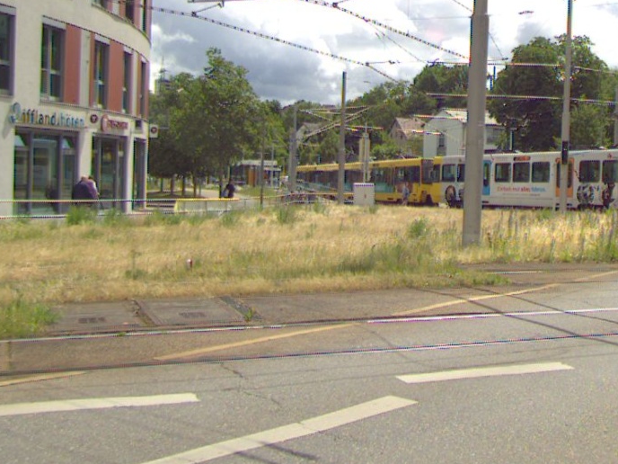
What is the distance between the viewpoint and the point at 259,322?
869cm

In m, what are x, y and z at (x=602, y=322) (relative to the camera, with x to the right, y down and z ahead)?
(3.00, 0.89, 8.86)

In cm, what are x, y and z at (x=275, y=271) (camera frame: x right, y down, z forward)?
(-45, 53, 1267)

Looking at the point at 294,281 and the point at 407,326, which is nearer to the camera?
the point at 407,326

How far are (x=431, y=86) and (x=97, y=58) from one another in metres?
15.1

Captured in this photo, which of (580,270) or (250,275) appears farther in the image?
(580,270)

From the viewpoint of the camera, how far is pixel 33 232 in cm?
1904

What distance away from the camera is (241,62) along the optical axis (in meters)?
46.6

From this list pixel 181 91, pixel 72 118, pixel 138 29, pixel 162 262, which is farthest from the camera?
pixel 181 91

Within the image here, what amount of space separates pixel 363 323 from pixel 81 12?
29.7 meters

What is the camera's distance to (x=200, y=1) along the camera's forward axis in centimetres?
1992

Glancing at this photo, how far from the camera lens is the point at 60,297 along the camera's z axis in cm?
1034

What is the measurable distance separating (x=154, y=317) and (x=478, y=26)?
1001 cm

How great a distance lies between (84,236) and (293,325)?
30.0 ft

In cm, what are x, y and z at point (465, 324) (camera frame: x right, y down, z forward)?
(155, 87, 865)

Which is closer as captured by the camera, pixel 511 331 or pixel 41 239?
pixel 511 331

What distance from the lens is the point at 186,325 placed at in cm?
866

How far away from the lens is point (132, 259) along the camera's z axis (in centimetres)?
1331

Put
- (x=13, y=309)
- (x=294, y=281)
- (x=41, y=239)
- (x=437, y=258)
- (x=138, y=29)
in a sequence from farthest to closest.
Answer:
(x=138, y=29)
(x=41, y=239)
(x=437, y=258)
(x=294, y=281)
(x=13, y=309)

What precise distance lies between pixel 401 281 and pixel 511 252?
417cm

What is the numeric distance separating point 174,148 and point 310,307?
149ft

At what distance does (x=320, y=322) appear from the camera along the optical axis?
8.60m

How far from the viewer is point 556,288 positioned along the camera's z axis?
11217 mm
